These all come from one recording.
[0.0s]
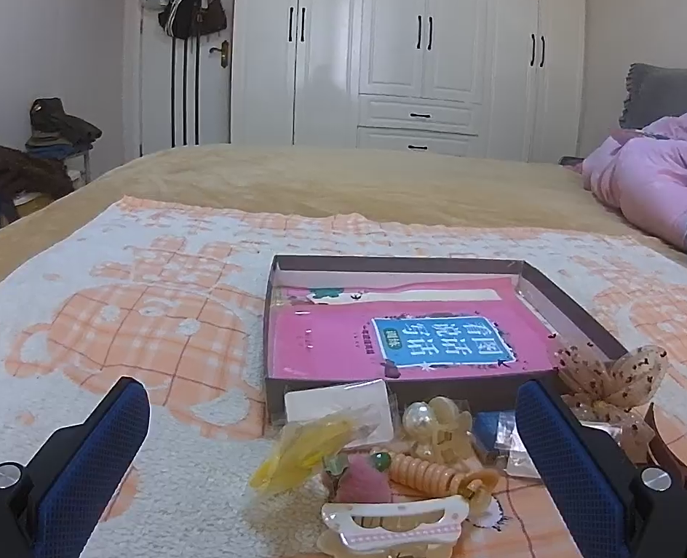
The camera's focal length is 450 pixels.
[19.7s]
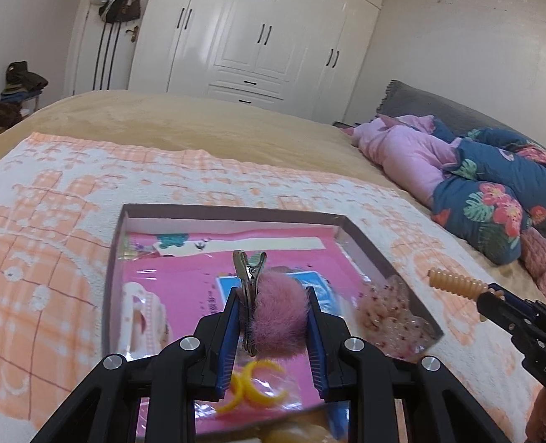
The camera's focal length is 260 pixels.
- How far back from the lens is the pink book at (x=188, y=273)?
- About 24.0 cm.
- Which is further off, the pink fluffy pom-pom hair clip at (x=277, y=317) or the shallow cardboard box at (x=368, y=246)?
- That would be the shallow cardboard box.
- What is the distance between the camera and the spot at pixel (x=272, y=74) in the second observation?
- Its depth is about 231.0 cm.
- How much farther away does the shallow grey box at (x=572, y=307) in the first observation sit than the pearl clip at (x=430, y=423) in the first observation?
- The shallow grey box at (x=572, y=307) in the first observation is farther by 16.3 cm.
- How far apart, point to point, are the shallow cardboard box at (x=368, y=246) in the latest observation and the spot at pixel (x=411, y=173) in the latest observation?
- About 61.4 cm, straight-line.
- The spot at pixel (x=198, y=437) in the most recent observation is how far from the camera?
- It's 9.3 cm away.
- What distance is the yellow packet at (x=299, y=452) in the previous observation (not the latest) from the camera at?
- Its depth is about 20.0 cm.
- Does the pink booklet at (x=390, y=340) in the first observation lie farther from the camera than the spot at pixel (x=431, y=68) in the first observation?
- no
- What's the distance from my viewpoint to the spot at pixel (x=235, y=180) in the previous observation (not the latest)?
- Somewhere near 106.4 cm.
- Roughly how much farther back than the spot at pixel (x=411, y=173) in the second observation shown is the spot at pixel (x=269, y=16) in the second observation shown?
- Roughly 114.2 cm.
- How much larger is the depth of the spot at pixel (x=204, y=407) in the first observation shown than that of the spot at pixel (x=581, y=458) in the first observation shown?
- Roughly 22.8 cm farther from the camera.
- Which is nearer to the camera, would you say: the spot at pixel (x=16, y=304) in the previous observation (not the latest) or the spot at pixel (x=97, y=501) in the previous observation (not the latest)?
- Going with the spot at pixel (x=97, y=501) in the previous observation (not the latest).
